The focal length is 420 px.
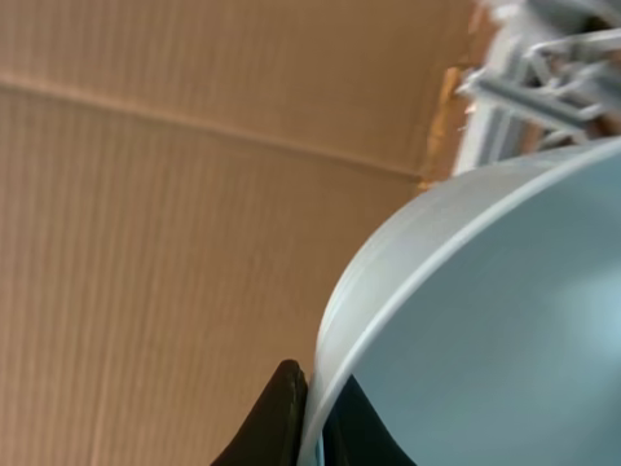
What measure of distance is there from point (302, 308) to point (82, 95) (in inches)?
8.41

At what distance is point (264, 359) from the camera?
34.2 centimetres

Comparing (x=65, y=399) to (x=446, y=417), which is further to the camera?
(x=65, y=399)

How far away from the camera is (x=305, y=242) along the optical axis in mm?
324

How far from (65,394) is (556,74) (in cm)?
36.9

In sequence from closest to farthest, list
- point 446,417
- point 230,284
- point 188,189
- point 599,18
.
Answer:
point 446,417, point 599,18, point 188,189, point 230,284

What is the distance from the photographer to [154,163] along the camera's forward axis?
26.4cm

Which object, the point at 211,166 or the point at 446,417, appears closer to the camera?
the point at 446,417

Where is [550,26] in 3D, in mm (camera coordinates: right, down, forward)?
(129, -111, 225)

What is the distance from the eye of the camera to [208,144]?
10.75 inches

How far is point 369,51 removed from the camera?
29.7 cm

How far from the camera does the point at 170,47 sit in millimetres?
247

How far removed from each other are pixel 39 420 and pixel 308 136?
0.271 meters

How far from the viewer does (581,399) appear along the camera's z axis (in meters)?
0.135

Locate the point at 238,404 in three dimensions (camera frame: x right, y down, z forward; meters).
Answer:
(-0.059, 0.142, 0.345)

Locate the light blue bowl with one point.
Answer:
(536,298)

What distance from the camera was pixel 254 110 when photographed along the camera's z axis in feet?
0.912

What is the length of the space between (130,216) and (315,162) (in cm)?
13.2
